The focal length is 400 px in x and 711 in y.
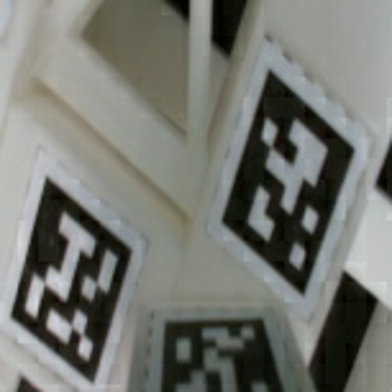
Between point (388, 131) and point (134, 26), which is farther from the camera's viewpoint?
point (134, 26)

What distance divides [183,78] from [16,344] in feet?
0.276

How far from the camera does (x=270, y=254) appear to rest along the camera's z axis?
0.298 ft

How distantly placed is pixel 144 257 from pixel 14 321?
2.9 cm

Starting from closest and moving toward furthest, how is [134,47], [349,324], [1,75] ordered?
[1,75] < [134,47] < [349,324]

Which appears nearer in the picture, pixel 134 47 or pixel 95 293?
pixel 95 293

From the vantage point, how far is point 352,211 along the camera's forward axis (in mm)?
89

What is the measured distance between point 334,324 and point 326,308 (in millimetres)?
105

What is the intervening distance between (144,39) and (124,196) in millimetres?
71

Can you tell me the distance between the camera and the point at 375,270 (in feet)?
0.509

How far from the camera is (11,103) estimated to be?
8.0 cm

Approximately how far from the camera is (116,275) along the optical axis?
0.292ft

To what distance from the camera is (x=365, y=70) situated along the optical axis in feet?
0.286

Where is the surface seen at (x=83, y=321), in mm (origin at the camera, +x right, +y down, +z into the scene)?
(-25, 16, 90)

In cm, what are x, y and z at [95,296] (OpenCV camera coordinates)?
(-2.2, 1.3, 8.9)

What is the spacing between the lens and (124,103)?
89mm

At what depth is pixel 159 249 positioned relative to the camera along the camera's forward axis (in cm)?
8.9

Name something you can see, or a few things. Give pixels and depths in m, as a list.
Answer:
- chair [203, 216]: 0.090 m
